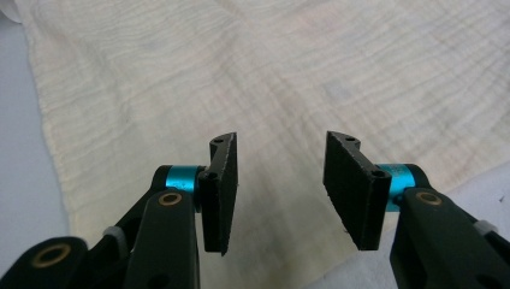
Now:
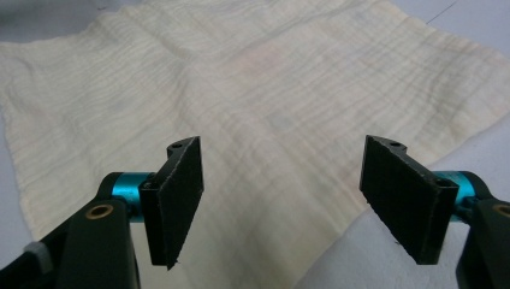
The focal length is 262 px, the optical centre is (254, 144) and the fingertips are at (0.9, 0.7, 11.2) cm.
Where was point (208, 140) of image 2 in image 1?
[253, 99]
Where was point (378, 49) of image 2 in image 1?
[452, 24]
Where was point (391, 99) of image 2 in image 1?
[465, 83]
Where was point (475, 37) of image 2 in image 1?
out of view
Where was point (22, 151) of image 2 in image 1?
[45, 75]
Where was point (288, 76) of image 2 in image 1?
[348, 43]
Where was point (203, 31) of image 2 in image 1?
out of view
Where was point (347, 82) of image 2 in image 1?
[415, 57]
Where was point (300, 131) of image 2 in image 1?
[360, 106]
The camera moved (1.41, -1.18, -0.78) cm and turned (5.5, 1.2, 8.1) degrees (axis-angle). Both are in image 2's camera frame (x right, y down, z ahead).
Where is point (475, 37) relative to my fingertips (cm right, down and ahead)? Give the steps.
In image 1: out of view, so can't triangulate
Depth ≈ 18.4 cm
Right of the camera ≈ 15.7 cm
Down from the camera ≈ -7.5 cm
From the fingertips = (right, down, depth) − fingertips = (15.7, -7.5, 18.4) − (0.9, 0.7, 11.2) = (14.8, -8.2, 7.2) cm
Would the fingertips close on that exact spot? no
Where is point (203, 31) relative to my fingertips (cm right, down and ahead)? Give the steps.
In image 1: out of view, so can't triangulate
Depth ≈ 23.0 cm
Right of the camera = (x − centre x) × depth ÷ focal length = (203 − 254) × 23.0 ÷ 262 = -4.5 cm
Down from the camera = (y − centre y) × depth ÷ focal length = (31 − 144) × 23.0 ÷ 262 = -9.9 cm
From the fingertips = (right, down, depth) − fingertips = (-4.5, -9.9, 23.0) − (0.9, 0.7, 11.2) = (-5.4, -10.6, 11.8) cm
Would the fingertips close on that exact spot? no
